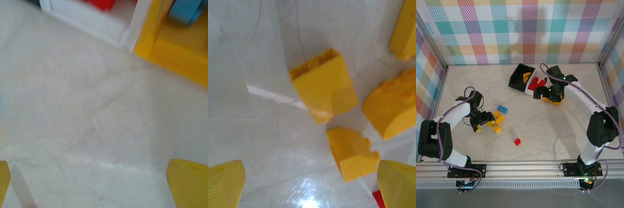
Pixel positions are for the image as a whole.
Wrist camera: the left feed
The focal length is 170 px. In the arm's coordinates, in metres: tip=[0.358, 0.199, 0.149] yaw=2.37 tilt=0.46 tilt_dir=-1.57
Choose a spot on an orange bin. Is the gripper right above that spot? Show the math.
Orange bin: at (184, 60)
Going straight down, the gripper lands at: (121, 118)
Offset right in the picture: about 0.060 m
Offset up in the picture: about 0.064 m
Picture right, in the arm's axes = (cos(yaw), sin(yaw)) = (cos(2.37), sin(2.37)) = (-0.717, 0.697)
Picture up, in the arm's axes = (-sin(yaw), cos(yaw)) = (-0.697, -0.717)
Move = offset right * picture right + offset up * picture up = 0.060 * (-0.717, 0.697) + 0.064 * (-0.697, -0.717) = (-0.088, -0.004) m
Target = tip + move = (0.358, 0.199) + (-0.088, -0.004) = (0.270, 0.195) m
Distance to move = sqrt((-0.088)^2 + (-0.004)^2) = 0.088 m
Lined up (within 0.02 m)? 0.088 >= 0.02, so no
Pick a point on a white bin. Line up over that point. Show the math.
White bin: at (86, 22)
Going straight down, the gripper lands at: (121, 118)
Offset right in the picture: about -0.032 m
Offset up in the picture: about 0.109 m
Picture right, in the arm's axes = (cos(yaw), sin(yaw)) = (cos(2.37), sin(2.37)) = (-0.717, 0.697)
Picture up, in the arm's axes = (-sin(yaw), cos(yaw)) = (-0.697, -0.717)
Move = offset right * picture right + offset up * picture up = -0.032 * (-0.717, 0.697) + 0.109 * (-0.697, -0.717) = (-0.053, -0.100) m
Target = tip + move = (0.358, 0.199) + (-0.053, -0.100) = (0.305, 0.099) m
Distance to move = sqrt((-0.053)^2 + (-0.100)^2) = 0.113 m
Lined up before the move (within 0.02 m)? 0.113 >= 0.02, so no
